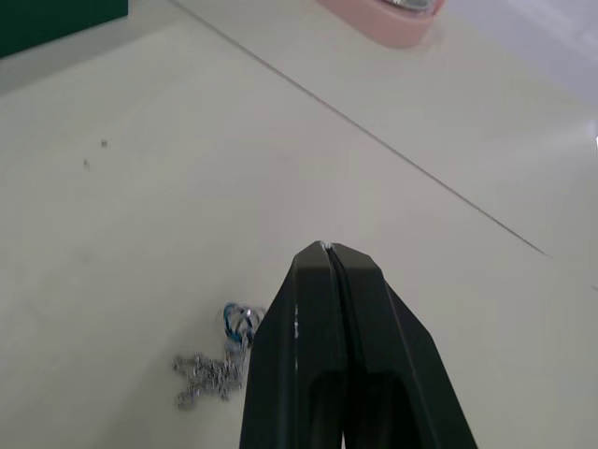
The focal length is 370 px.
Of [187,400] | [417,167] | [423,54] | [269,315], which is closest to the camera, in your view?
[269,315]

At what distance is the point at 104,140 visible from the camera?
21.0cm

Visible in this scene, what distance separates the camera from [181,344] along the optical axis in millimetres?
171

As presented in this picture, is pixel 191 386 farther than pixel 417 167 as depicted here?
No

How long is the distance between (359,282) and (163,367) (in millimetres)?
129

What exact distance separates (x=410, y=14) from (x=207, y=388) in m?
0.43

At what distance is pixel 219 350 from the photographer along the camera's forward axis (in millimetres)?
176

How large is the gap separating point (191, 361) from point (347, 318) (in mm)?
129

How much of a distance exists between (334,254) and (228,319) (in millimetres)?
118

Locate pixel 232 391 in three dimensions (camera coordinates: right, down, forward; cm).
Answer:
(-3.0, 7.8, 17.0)

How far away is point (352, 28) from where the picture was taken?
404 mm

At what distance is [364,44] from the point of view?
1.296 ft

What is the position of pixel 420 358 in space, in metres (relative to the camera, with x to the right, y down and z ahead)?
(0.021, 0.023, 0.062)

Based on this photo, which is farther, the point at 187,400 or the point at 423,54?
the point at 423,54

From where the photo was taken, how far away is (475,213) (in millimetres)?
309

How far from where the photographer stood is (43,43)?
0.23 metres

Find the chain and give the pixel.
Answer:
(217,364)

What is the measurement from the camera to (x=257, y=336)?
2.65 inches
